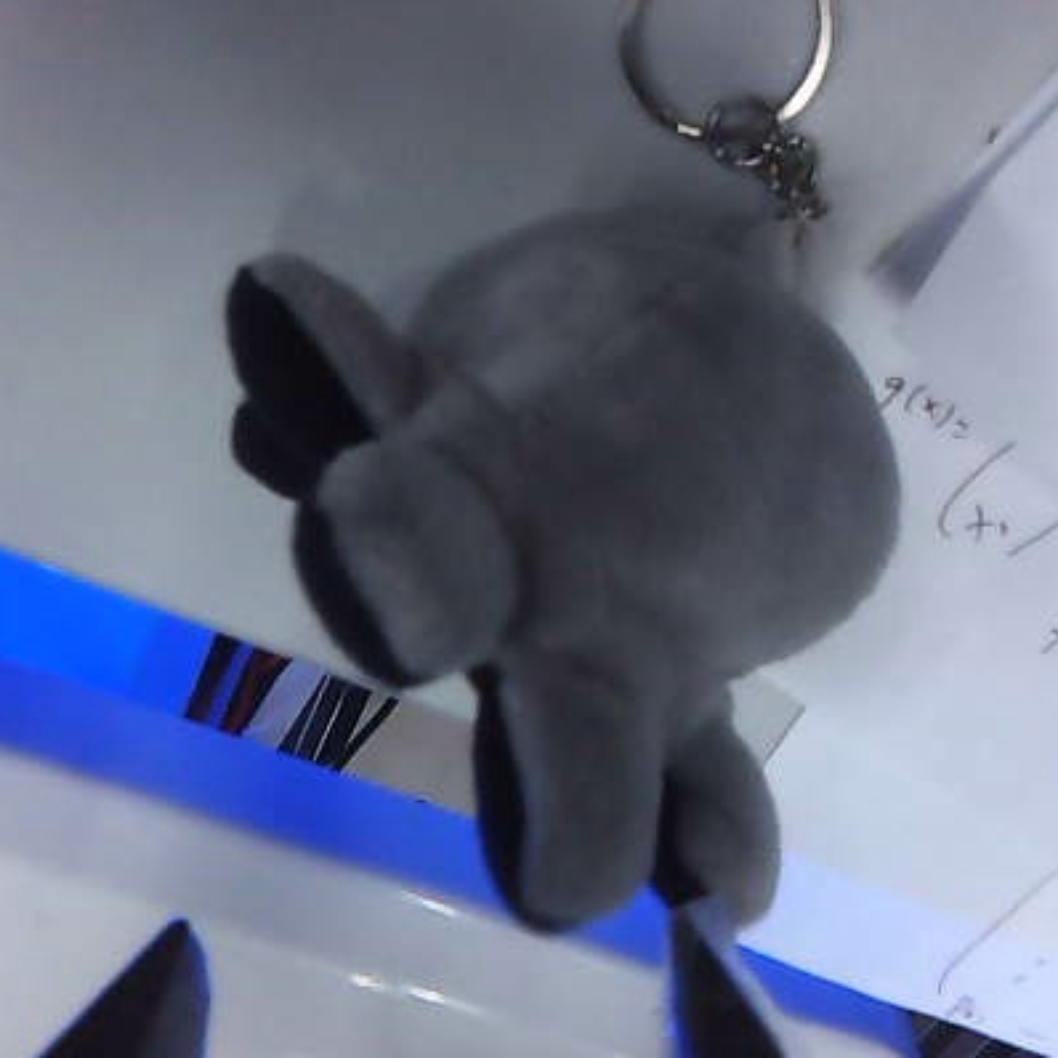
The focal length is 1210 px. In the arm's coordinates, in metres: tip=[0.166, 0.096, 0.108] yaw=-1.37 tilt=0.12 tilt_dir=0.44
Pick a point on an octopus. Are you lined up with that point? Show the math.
Octopus: at (596, 514)
Going straight down, the gripper lands at: (443, 860)
Gap right in the image ≈ 0.012 m
Gap up in the image ≈ 0.023 m
Image right, in the arm's axes = (cos(yaw), sin(yaw)) = (cos(-1.37), sin(-1.37)) = (0.199, -0.980)
Image up, in the arm's axes = (-sin(yaw), cos(yaw)) = (0.980, 0.199)
Move = gap right × image right + gap up × image up = 0.012 × (0.199, -0.980) + 0.023 × (0.980, 0.199) = (0.025, -0.007) m
Goal = tip + move = (0.166, 0.096) + (0.025, -0.007) = (0.191, 0.089) m
Distance to move = √(0.025² + (-0.007)²) = 0.026 m
Lined up (within 0.02 m)? 0.026 ≥ 0.02, so no
